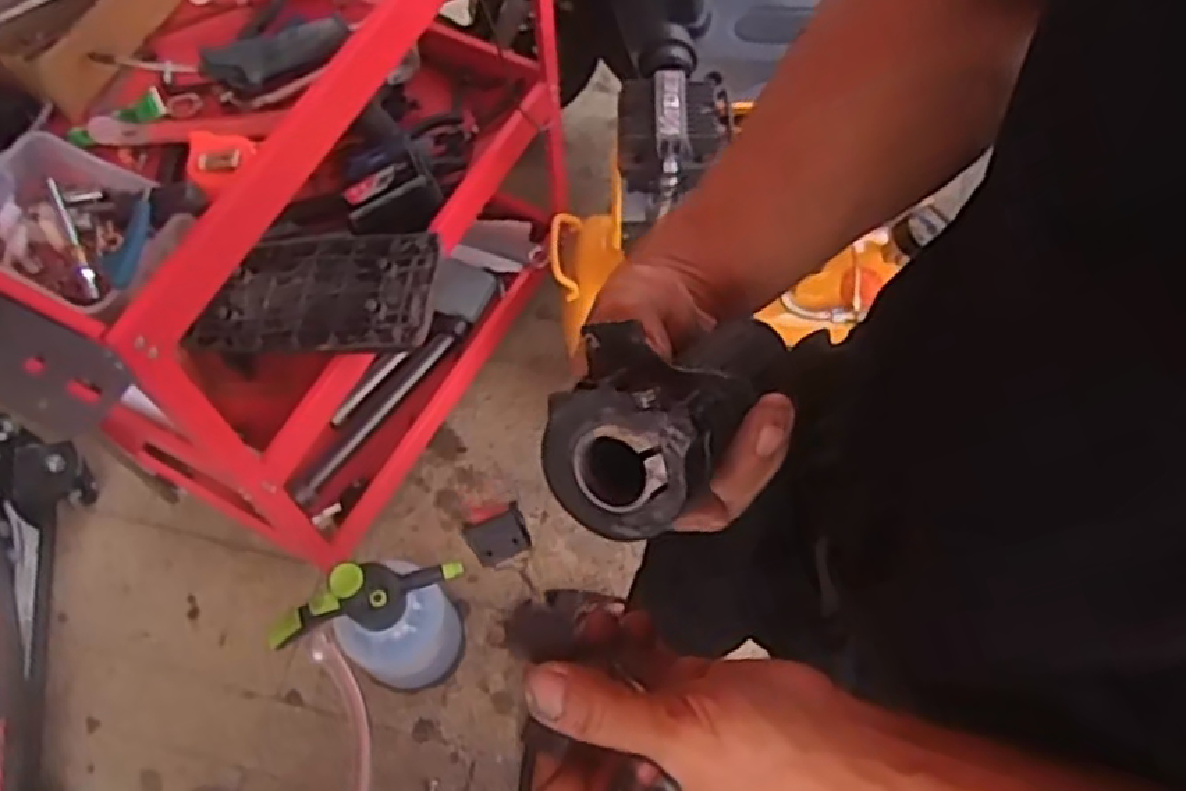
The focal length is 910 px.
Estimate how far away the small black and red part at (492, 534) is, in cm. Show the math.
Opposite edges: (466, 543), (525, 519)
True span: about 2.2 cm
Apparent span = sqrt((525 - 466)^2 + (543 - 519)^2) = 64 px
Depth = focal length * true span / apparent span = 910 * 2.2 / 64 = 31.3 cm
